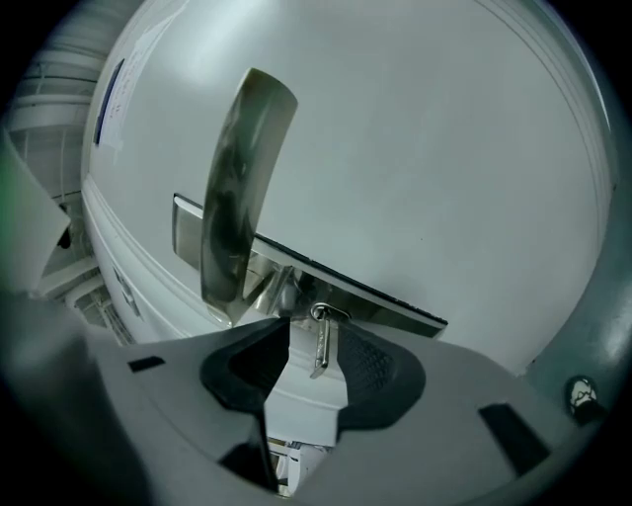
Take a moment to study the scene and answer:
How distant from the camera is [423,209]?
0.302ft

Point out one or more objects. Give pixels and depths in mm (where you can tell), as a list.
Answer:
- lever handle (237, 188): 46 mm
- key (321, 340)
- lock plate (386, 302): 118 mm

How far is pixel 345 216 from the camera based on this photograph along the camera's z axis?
0.342ft

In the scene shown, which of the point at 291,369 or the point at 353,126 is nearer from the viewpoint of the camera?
the point at 353,126

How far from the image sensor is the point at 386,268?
0.112 m

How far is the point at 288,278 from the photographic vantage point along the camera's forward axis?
117 mm

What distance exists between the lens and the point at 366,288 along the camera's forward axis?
4.72 inches

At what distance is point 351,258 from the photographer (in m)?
0.114

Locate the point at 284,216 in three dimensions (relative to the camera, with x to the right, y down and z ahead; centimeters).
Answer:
(-2.4, -2.5, 11.1)

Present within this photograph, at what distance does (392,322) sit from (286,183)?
0.151m

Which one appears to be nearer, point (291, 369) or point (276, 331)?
point (276, 331)

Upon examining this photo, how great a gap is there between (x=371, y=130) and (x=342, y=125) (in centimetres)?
2.0

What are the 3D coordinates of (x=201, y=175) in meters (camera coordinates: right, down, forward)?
(-0.106, -0.068, 0.110)

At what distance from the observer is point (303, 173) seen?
98 mm

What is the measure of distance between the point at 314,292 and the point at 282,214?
67 mm

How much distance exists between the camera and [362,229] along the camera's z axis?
105 millimetres

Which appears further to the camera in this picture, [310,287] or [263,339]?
[310,287]

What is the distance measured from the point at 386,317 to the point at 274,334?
3.91 inches
